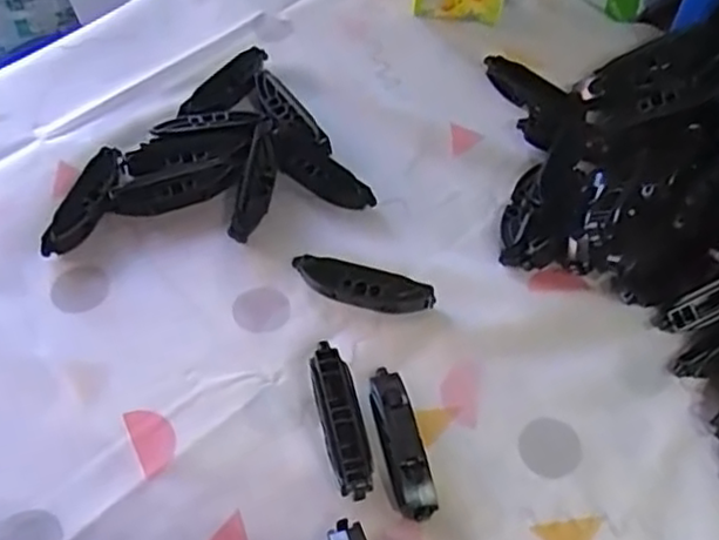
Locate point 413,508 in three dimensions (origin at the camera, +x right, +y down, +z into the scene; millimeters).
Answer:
(26, 115, 366)

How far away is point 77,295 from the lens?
1.416 feet

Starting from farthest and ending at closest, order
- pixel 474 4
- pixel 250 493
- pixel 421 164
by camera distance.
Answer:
pixel 474 4, pixel 421 164, pixel 250 493

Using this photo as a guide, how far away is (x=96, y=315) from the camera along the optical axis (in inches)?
16.74

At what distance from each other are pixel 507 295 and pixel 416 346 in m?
0.064

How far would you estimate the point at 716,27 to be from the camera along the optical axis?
19.63 inches

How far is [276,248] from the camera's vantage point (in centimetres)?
45.1

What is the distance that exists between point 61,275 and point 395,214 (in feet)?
0.652

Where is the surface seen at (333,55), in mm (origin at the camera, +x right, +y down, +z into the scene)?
(-18, -153, 551)

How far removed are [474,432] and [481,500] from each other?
3.5 cm

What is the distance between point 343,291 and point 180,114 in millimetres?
167

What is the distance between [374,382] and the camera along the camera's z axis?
0.407 m

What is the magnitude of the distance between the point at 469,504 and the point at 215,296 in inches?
6.96

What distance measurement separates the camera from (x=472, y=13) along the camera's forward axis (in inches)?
22.29

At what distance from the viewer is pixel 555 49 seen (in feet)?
1.814

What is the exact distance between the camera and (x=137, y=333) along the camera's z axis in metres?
0.417

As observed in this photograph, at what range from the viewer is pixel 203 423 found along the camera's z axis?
393 mm

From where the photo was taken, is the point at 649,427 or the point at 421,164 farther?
the point at 421,164

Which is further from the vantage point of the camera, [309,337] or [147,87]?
[147,87]

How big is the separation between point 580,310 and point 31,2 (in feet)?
2.755

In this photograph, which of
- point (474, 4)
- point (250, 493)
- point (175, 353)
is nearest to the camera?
point (250, 493)

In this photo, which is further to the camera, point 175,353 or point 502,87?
point 502,87

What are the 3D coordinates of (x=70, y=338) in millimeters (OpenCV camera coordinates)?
(-156, 37, 416)
